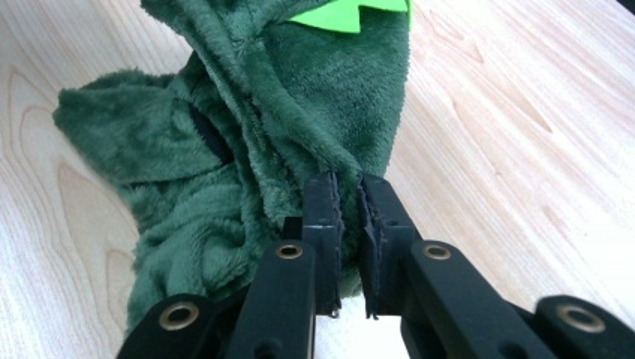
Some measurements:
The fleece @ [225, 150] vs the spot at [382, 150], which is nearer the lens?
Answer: the spot at [382, 150]
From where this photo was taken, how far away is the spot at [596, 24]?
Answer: 29.1 centimeters
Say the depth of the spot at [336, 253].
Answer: 7.5 centimeters
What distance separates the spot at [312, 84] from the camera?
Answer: 9.6 centimeters
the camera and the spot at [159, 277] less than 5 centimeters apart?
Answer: no
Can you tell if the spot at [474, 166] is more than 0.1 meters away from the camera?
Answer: yes
